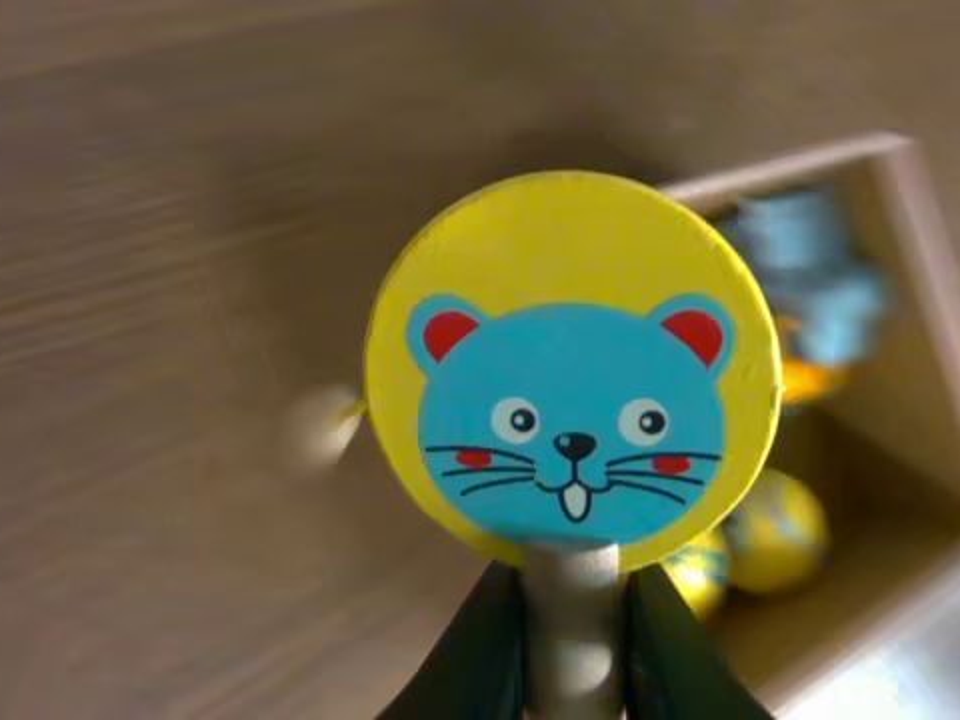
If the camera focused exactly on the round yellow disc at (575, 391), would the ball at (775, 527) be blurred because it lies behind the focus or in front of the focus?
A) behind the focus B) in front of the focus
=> A
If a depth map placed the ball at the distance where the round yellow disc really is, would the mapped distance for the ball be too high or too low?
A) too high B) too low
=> B
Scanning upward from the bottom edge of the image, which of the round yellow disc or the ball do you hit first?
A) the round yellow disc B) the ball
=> B
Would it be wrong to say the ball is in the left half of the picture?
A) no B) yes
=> B
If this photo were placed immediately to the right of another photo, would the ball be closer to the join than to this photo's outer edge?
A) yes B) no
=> B
